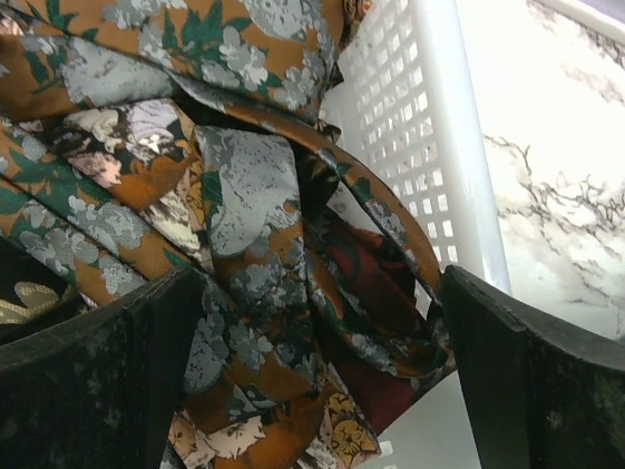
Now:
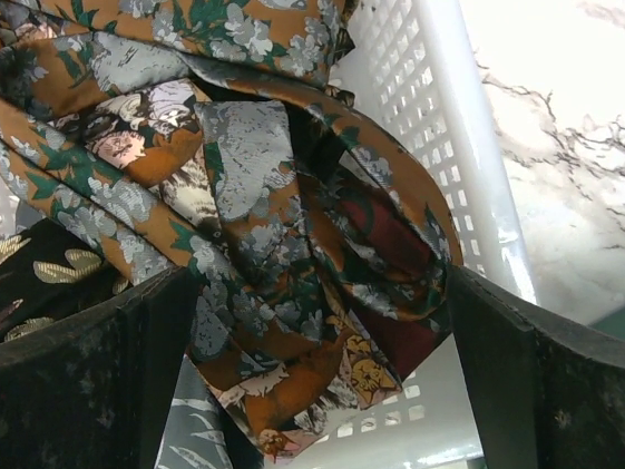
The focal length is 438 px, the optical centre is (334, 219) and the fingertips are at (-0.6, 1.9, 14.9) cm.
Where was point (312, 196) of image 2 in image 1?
[306, 237]
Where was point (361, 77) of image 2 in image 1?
[348, 113]
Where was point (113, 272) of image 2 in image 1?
[73, 310]
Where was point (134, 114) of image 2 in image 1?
[109, 133]
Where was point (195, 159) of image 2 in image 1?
[176, 191]
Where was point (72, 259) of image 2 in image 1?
[24, 294]
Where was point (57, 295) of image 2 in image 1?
[6, 336]
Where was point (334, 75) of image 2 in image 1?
[321, 107]
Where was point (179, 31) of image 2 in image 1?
[169, 49]
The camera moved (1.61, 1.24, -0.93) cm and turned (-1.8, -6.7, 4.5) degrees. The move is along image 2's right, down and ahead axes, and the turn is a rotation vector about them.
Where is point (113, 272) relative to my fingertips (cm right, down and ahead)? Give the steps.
Match in image 1: (73, 310)
Lens distortion: small
Corrected for the turn = (73, 310) rotated by (1.8, 6.7, -4.5) degrees = (146, 308)
Shift in y = 308 - 272 = 36 px
Pixels from centre = 308 - 219 = 89 px
Depth = (focal length * move down - pixels from centre * move ahead) / shift = (438 * 1.24 - 89 * (-0.93)) / 36 = (543.12 - (-82.77)) / 36 = 625.89 / 36 = 17.4 cm
Right of the camera = (x - centre x) * depth / focal length = (113 - 334) * 17.4 / 438 = -8.8 cm
Down from the camera = (y - centre y) * depth / focal length = (272 - 219) * 17.4 / 438 = 2.1 cm
Offset = (right, down, depth) - fingertips = (-8.8, 2.1, 17.4) - (-0.6, 1.9, 14.9) = (-8.2, 0.2, 2.5) cm
If I closed now, would that point be between the fingertips? no
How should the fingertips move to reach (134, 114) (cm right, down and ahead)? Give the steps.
Match in image 1: (109, 133)
Lens distortion: small
Corrected for the turn = (109, 133) rotated by (1.8, 6.7, -4.5) degrees = (163, 139)
Shift in x = 163 - 134 = 29 px
Pixels from centre = 163 - 334 = -171 px
Depth = (focal length * move right - pixels from centre * move ahead) / shift = (438 * 1.61 - (-171) * (-0.93)) / 29 = (705.18 - 159.03) / 29 = 546.15 / 29 = 18.8 cm
Right of the camera = (x - centre x) * depth / focal length = (134 - 334) * 18.8 / 438 = -8.6 cm
Down from the camera = (y - centre y) * depth / focal length = (114 - 219) * 18.8 / 438 = -4.5 cm
Offset = (right, down, depth) - fingertips = (-8.6, -4.5, 18.8) - (-0.6, 1.9, 14.9) = (-8.0, -6.4, 3.9) cm
If I closed now, would that point be between the fingertips? no
